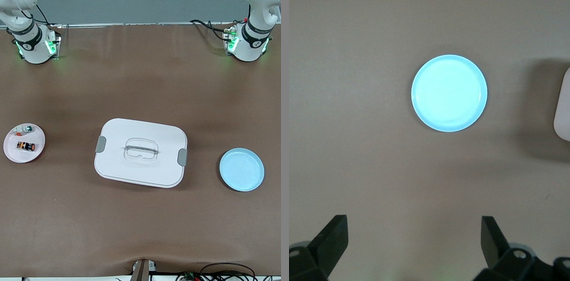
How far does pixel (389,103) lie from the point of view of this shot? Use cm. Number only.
58
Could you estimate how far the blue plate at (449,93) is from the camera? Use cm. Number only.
57
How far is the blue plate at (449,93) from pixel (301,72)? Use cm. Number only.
38
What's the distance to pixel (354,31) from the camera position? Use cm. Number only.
55
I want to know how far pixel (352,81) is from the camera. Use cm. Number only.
57
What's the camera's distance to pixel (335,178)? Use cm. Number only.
60
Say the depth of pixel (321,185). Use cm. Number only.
61
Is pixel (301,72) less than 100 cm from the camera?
Yes.
